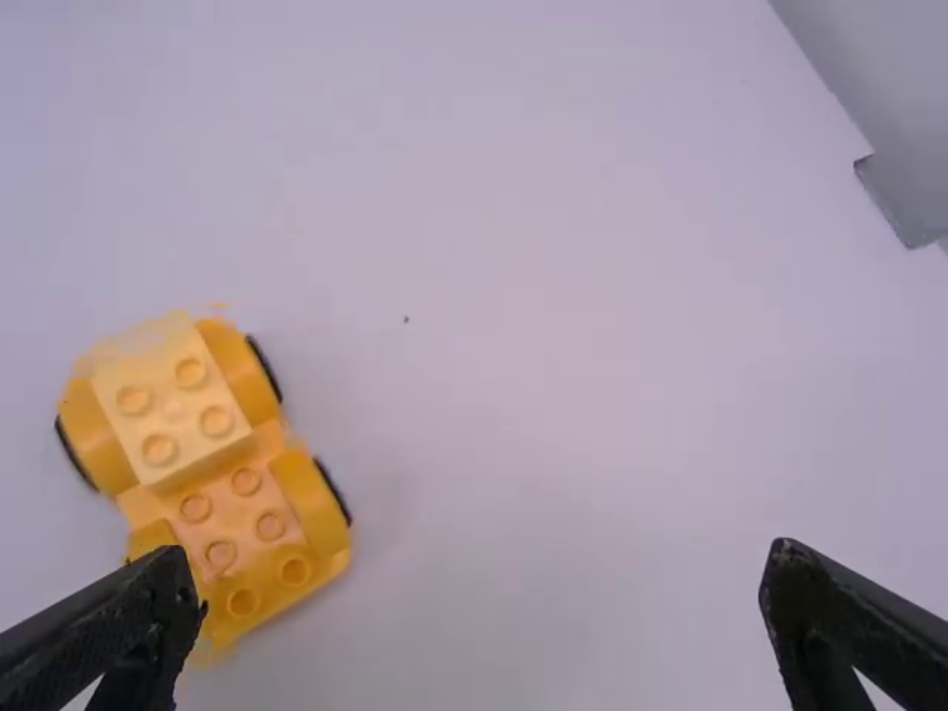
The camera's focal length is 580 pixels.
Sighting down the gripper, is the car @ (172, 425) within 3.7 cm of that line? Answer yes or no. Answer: No.
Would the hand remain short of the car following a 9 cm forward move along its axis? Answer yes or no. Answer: No.
